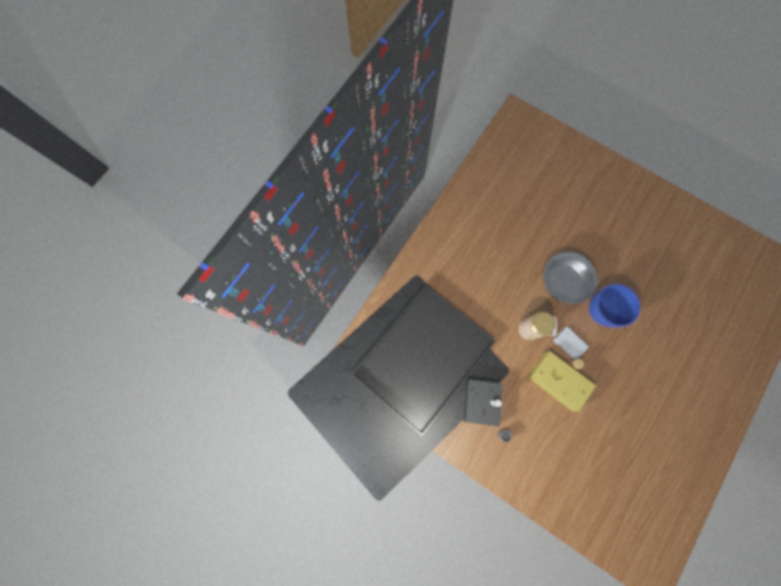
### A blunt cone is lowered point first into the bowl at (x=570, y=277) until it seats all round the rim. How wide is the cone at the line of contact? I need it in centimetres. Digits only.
15.0

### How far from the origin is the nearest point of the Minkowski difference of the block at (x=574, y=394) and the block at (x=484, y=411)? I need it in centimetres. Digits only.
8.6

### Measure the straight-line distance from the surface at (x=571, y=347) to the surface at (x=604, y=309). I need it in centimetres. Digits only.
16.3

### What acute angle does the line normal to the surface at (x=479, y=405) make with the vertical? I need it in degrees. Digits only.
2

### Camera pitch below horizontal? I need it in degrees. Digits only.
78

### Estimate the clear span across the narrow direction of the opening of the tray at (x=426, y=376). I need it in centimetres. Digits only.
25.1

